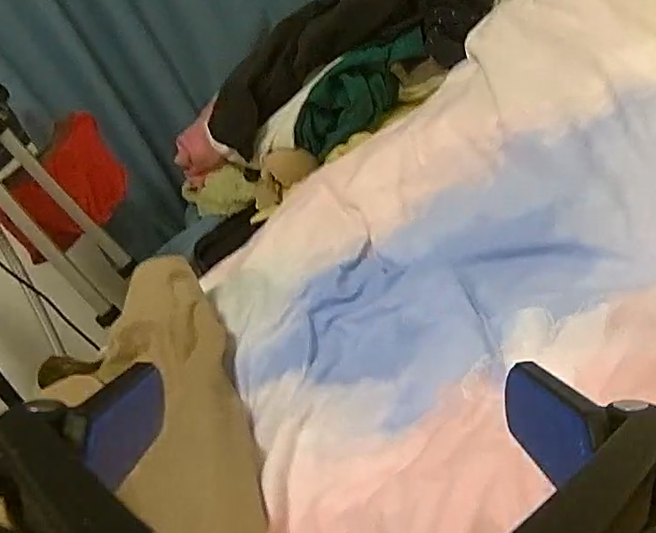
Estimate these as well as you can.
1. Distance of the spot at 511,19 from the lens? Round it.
Its depth is about 59 centimetres.
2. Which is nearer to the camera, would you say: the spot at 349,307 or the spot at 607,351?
The spot at 607,351 is nearer.
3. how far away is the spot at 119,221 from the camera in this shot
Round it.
Somewhere near 150 centimetres.
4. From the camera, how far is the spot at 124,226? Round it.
I'd estimate 150 centimetres.
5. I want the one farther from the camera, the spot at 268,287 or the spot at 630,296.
The more distant is the spot at 268,287.
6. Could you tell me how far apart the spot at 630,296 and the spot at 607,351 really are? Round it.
It comes to 3 centimetres.
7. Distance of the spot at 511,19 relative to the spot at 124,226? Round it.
It's about 114 centimetres.
